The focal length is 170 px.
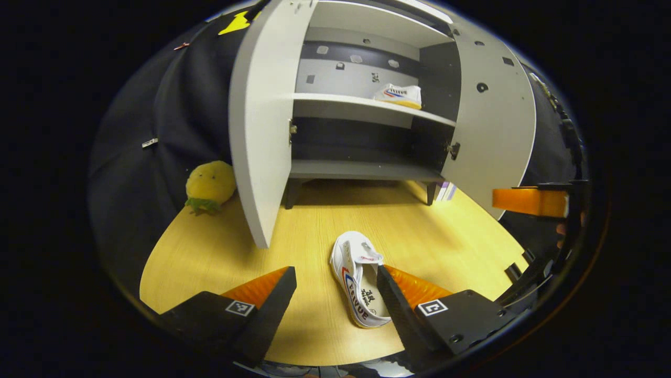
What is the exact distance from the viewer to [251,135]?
118mm

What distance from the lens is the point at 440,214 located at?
478 mm

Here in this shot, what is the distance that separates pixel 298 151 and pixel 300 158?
0.061 m

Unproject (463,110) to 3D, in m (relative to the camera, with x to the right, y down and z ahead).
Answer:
(0.363, -0.255, 0.315)

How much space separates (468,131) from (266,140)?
1.569 ft

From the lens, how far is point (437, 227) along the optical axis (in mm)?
419

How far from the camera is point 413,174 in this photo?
1.432 ft

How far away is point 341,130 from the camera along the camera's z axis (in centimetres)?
59.8

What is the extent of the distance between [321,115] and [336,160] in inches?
9.77

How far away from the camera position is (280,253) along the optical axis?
30.9 cm

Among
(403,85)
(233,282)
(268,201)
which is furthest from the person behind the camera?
(403,85)

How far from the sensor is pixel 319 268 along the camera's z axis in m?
0.289

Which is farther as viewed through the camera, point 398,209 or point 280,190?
point 398,209

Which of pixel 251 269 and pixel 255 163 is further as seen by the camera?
pixel 251 269

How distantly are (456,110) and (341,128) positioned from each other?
1.383 feet

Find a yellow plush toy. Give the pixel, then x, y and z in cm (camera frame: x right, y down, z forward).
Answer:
[211, 182], at (-33.4, -2.3, 36.3)

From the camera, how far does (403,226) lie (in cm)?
41.9

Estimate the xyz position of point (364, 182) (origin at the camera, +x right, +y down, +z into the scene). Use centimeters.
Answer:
(10.8, -3.2, 61.9)

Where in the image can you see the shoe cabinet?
[367,107]
